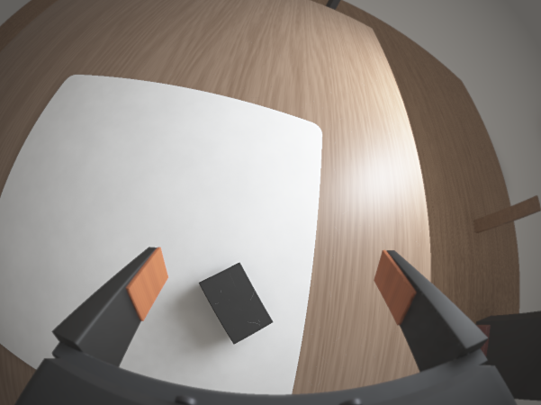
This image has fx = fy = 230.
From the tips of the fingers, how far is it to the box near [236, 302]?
Distance is 11.7 cm.
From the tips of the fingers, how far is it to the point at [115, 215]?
Distance is 19.7 cm.
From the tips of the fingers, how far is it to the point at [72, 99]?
Distance is 36.7 cm.
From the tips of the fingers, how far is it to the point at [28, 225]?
Distance is 29.6 cm.
